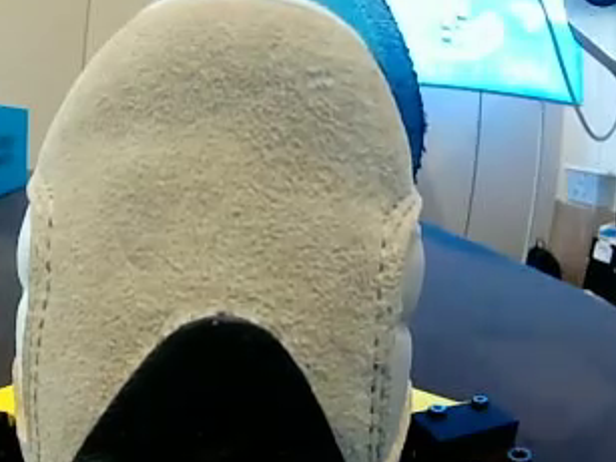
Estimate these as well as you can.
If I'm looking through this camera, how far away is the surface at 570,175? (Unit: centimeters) 264.0 centimeters, roughly.
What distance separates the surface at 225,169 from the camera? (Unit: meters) About 0.067 meters.
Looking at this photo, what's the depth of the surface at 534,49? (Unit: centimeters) It's roughly 163.9 centimeters from the lens.
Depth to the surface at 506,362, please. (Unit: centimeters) 21.4 centimeters or so.
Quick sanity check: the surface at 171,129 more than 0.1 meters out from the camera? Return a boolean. False
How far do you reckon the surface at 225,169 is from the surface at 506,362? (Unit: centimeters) That's roughly 21.2 centimeters.
